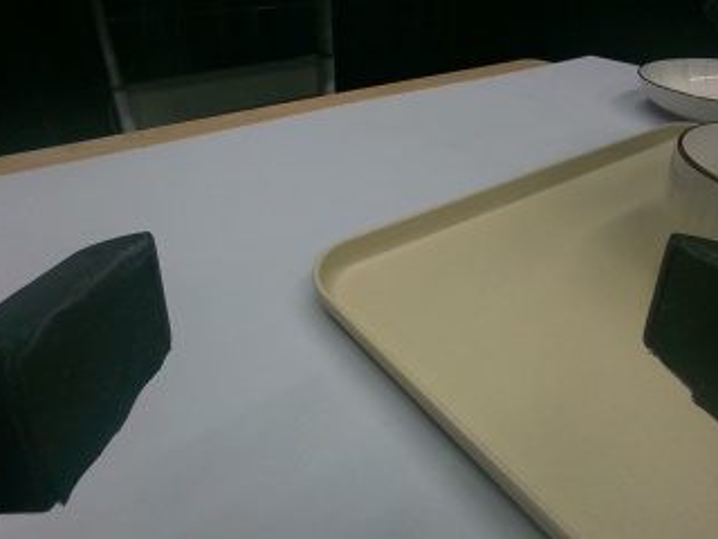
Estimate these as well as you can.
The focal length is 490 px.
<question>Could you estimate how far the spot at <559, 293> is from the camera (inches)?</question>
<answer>9.3</answer>
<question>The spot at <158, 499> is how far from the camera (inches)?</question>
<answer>6.2</answer>
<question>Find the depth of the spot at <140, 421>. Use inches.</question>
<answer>7.3</answer>
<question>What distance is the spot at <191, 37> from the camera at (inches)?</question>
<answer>59.0</answer>
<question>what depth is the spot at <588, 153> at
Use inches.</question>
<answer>13.7</answer>
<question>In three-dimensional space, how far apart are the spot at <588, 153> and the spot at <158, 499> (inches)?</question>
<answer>13.3</answer>
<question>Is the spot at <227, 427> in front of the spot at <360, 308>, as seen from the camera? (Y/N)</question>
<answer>Y</answer>
